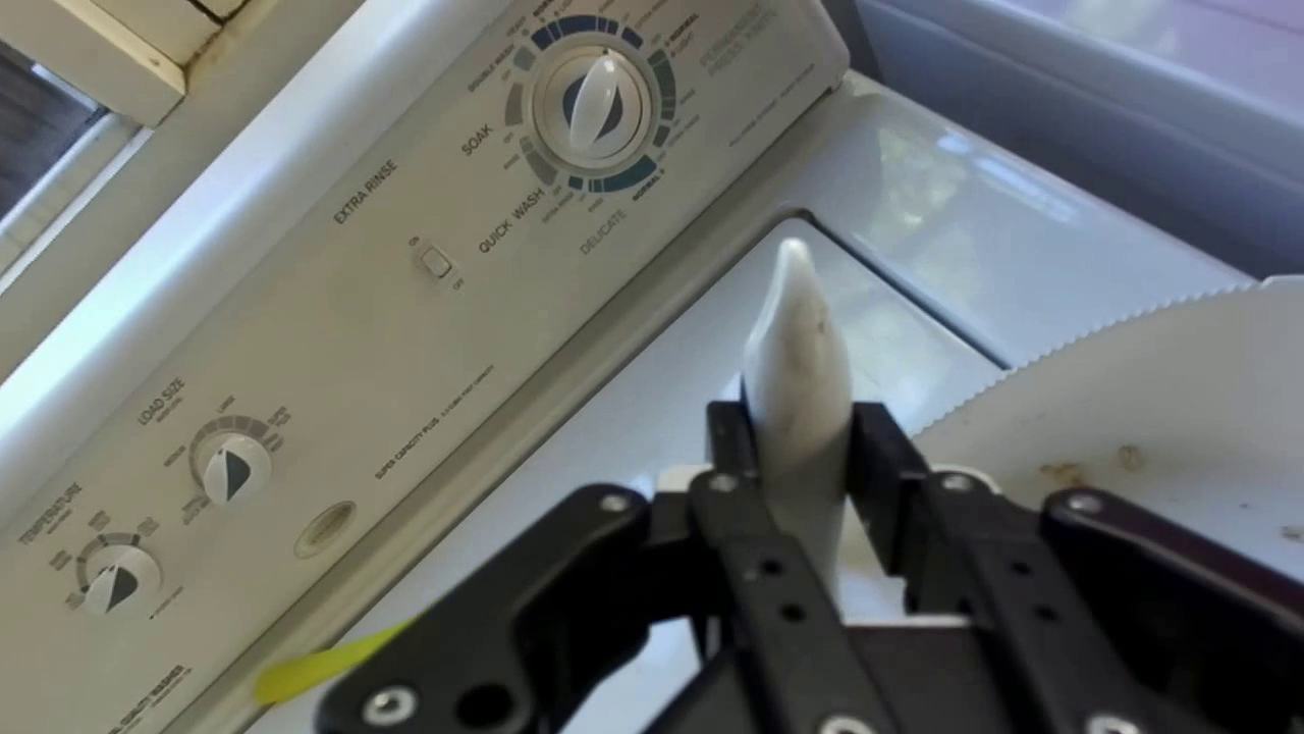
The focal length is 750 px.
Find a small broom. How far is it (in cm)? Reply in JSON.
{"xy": [801, 378], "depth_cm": 15.2}
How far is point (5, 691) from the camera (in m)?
0.444
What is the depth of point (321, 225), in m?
0.402
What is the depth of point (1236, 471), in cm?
26.6
